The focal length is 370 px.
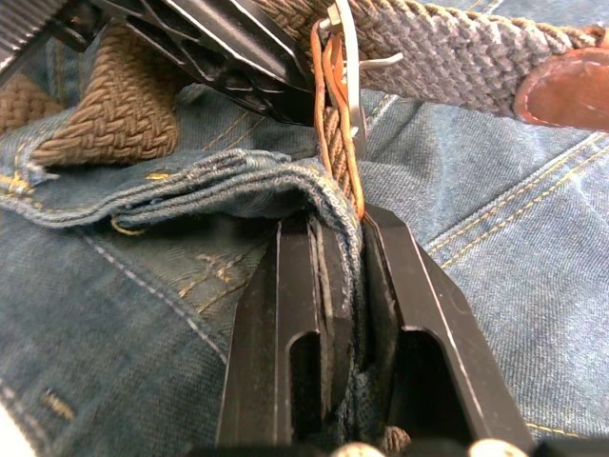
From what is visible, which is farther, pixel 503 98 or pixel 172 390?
pixel 503 98

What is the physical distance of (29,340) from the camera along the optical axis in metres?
0.09

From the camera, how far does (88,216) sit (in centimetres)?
8.5

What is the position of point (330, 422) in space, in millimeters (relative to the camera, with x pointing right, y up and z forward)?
(4, -33, 62)

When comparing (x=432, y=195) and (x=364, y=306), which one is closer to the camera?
(x=364, y=306)

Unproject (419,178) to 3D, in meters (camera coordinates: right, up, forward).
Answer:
(0.036, 0.015, 0.119)

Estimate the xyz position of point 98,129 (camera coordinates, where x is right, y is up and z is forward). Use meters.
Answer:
(-0.058, 0.026, 0.103)

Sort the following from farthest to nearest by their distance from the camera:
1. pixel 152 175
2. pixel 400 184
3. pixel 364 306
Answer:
pixel 400 184 → pixel 152 175 → pixel 364 306

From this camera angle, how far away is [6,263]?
95 mm

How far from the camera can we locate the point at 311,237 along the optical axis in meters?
0.07

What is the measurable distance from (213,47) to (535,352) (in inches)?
4.53

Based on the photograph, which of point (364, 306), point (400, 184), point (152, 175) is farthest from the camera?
point (400, 184)

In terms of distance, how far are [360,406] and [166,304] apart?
1.98 inches

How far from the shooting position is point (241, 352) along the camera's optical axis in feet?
0.19

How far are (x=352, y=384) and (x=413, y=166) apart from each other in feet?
0.26

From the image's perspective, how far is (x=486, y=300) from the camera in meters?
0.10

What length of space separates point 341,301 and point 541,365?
0.07 metres

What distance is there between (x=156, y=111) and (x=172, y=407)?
0.09 metres

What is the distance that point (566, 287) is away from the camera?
0.363 feet

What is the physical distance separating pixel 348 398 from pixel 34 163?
0.10 m

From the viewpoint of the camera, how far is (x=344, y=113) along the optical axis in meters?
0.09

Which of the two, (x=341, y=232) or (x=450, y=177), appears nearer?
(x=341, y=232)

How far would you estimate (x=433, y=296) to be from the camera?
0.201ft
